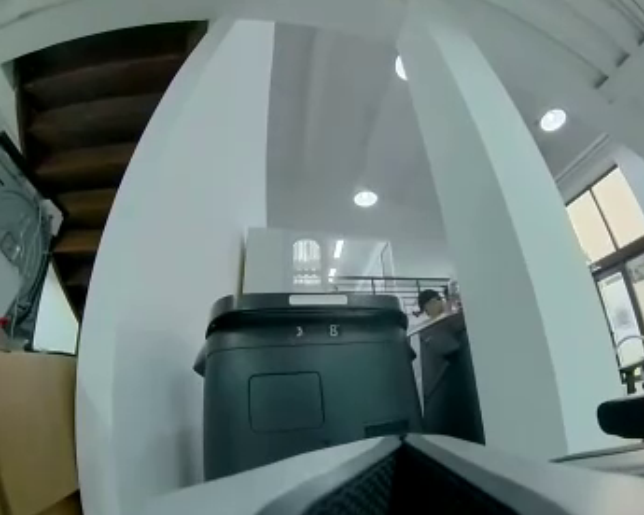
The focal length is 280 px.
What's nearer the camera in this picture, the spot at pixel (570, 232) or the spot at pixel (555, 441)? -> the spot at pixel (555, 441)
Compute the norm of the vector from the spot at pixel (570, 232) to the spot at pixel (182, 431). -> 113.5 cm
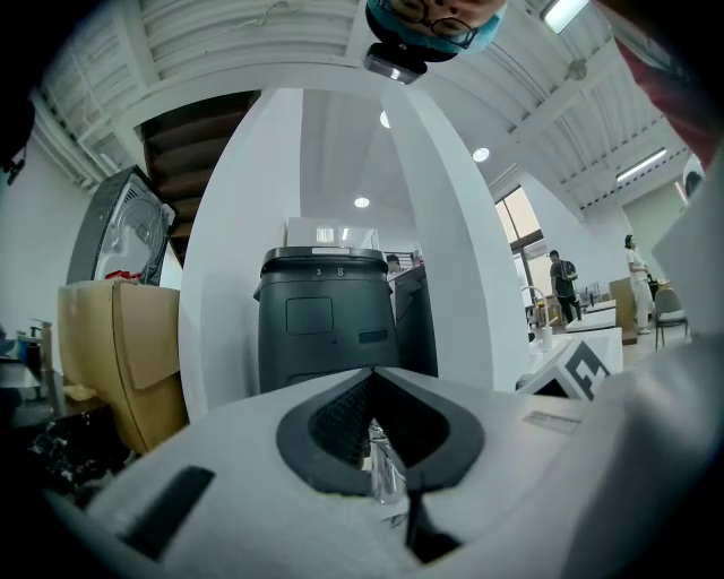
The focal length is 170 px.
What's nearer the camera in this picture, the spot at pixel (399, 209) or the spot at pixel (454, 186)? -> the spot at pixel (454, 186)
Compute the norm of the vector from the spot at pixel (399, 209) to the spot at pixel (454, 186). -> 583.9 cm
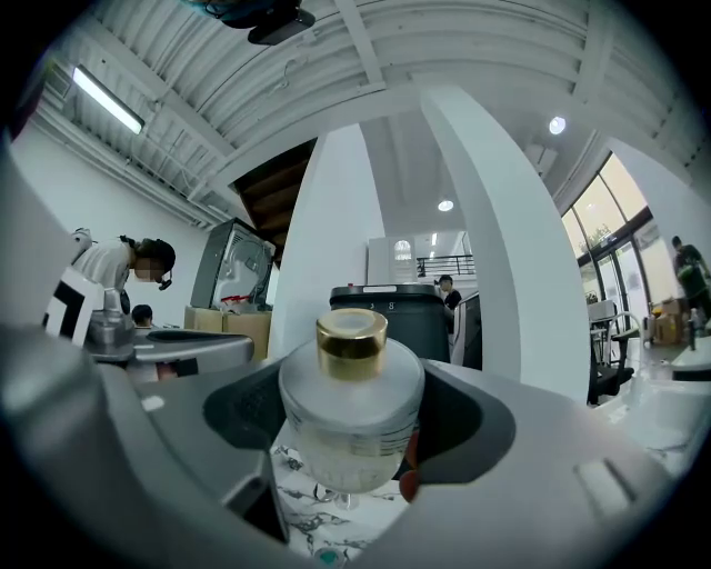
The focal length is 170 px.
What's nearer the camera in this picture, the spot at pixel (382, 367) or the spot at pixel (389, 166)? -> the spot at pixel (382, 367)
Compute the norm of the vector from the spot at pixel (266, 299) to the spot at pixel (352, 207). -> 126.1 cm
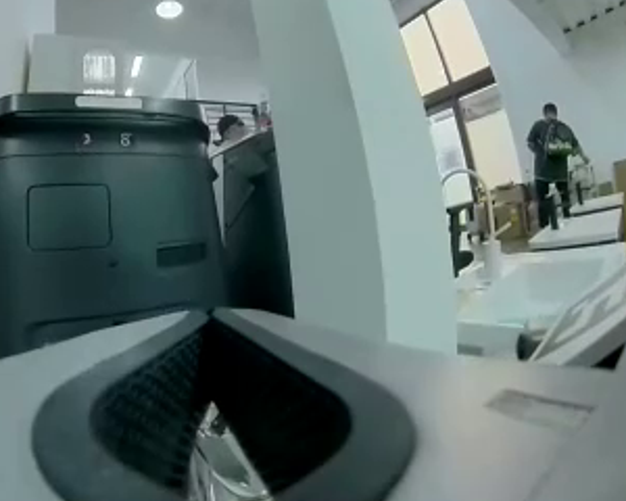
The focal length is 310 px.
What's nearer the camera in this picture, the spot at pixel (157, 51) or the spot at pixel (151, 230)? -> the spot at pixel (151, 230)
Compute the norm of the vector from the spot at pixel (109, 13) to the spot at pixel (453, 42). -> 624.9 cm
